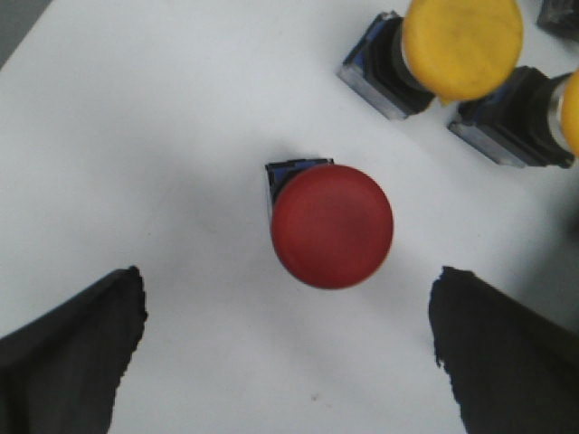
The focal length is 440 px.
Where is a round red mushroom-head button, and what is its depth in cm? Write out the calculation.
Position in the image: (331, 225)
Edge pixels: (270, 227), (392, 219)
Size in pixels = √((392 − 270)² + (227 − 219)²) = 122 px
True size ≈ 3.8 cm
Depth = focal length × true size / size in pixels = 440 × 3.8 / 122 = 13.7 cm
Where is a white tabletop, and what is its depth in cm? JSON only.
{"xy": [136, 136], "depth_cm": 19.5}
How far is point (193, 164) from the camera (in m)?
0.199
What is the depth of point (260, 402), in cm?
21.4
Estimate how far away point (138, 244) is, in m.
0.200
